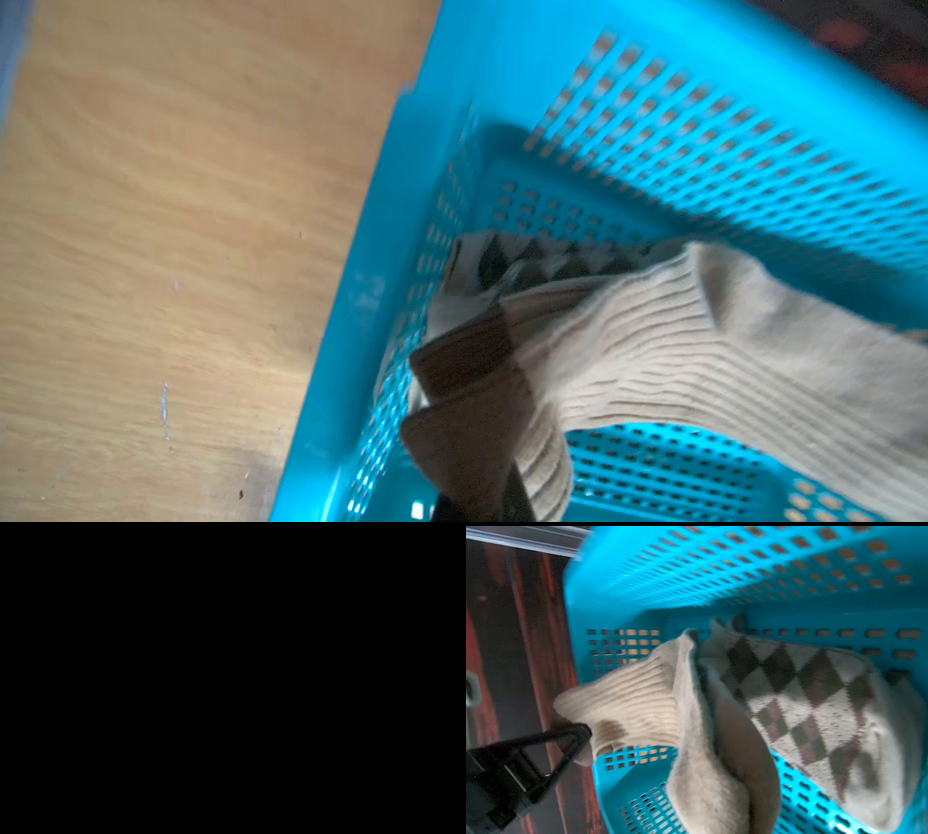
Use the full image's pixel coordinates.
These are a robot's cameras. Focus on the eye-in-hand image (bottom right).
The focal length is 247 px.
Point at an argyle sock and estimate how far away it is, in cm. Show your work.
Position in the image: (811, 699)
Opposite edges: (747, 636), (919, 782)
Size in pixels = sqrt((919 - 747)^2 + (782 - 636)^2) = 226 px
Real size ≈ 12.0 cm
Distance = focal length * real size / size in pixels = 247 * 12.0 / 226 = 13.1 cm
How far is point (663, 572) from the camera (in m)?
0.153
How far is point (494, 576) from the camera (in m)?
0.405
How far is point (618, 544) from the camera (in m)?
0.126
